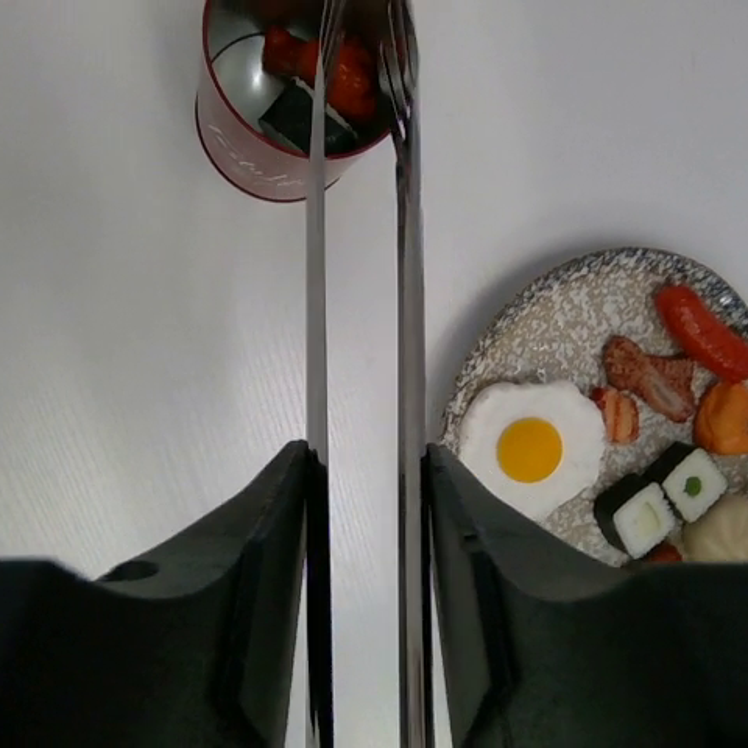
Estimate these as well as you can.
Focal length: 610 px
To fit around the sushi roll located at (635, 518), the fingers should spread 5 cm.
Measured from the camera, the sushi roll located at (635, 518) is 38 cm away.
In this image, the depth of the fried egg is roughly 36 cm.
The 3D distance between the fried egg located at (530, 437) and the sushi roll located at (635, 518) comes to 9 cm.
